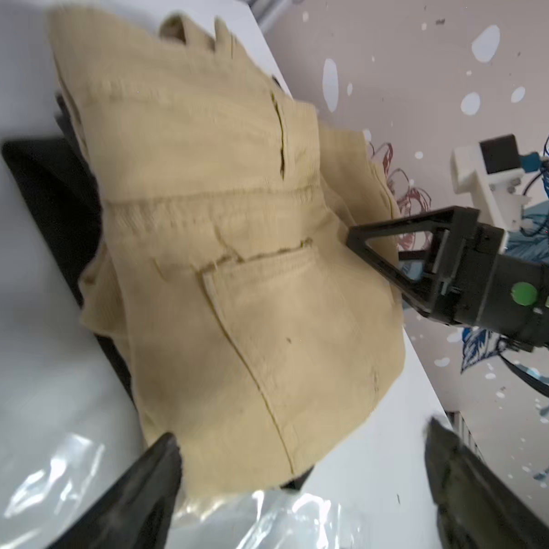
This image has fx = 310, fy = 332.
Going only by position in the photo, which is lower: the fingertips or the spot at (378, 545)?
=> the spot at (378, 545)
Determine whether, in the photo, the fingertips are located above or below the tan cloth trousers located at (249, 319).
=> below
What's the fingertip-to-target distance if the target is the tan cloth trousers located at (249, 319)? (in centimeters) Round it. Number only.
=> 6
